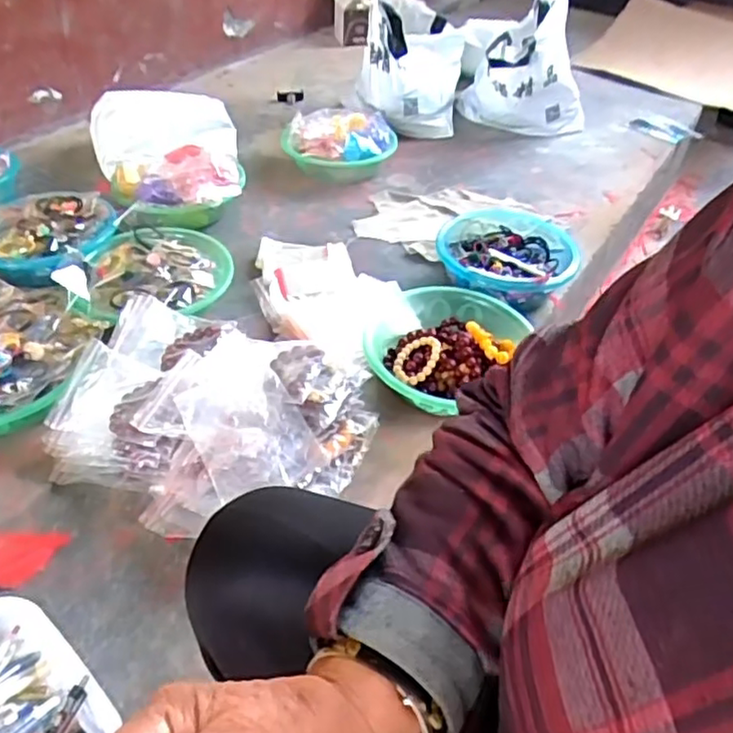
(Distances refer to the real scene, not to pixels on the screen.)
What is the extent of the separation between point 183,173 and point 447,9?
1565 millimetres

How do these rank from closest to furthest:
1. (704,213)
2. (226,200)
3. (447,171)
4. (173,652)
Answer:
(704,213) → (173,652) → (226,200) → (447,171)

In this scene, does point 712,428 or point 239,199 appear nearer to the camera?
point 712,428

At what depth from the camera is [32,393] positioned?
76.6 cm

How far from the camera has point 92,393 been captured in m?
0.778

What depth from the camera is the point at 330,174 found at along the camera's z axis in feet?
4.177

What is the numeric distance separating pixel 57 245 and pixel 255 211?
0.365 meters

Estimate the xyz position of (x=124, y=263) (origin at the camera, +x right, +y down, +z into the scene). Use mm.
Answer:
(-368, -157, 958)

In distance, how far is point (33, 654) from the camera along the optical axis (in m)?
0.575

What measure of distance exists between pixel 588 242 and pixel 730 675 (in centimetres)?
111.3

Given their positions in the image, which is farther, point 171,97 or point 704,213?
point 171,97

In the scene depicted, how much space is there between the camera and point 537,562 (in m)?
0.291

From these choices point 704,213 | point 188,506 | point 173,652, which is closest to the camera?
point 704,213

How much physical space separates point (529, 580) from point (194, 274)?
0.792 metres

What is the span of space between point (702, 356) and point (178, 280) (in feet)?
2.827

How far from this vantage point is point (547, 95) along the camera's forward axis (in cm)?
146.4

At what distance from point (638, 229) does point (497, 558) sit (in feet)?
4.537

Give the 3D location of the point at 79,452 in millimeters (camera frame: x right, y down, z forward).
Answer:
(-343, 102, 759)

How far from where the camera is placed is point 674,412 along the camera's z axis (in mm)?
235

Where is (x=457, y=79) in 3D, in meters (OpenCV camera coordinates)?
(0.227, -0.721, 1.610)

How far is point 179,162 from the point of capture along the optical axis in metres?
1.174

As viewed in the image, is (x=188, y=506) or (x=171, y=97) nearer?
(x=188, y=506)

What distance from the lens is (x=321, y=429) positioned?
76.6 cm
